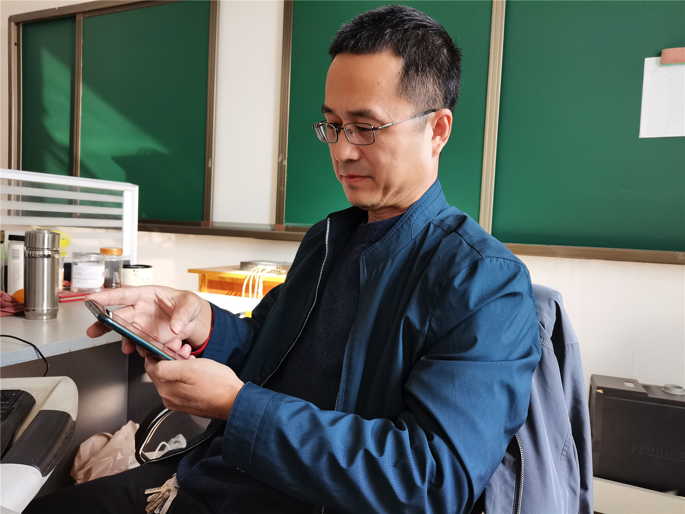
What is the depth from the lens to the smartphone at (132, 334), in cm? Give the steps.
Edges: (85, 303), (176, 359)
Actual size across the line of sight ≈ 12.9 cm
Size in pixels = √((176 − 85)² + (359 − 303)²) = 107 px
Focal length ≈ 510 px
Depth = focal length × actual size ÷ size in pixels = 510 × 12.9 ÷ 107 = 61.5 cm
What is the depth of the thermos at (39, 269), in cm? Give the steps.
Edges: (42, 229), (40, 320)
Actual size across the line of sight ≈ 21.3 cm
Size in pixels = √((42 − 40)² + (320 − 229)²) = 91 px
Depth = focal length × actual size ÷ size in pixels = 510 × 21.3 ÷ 91 = 119.4 cm
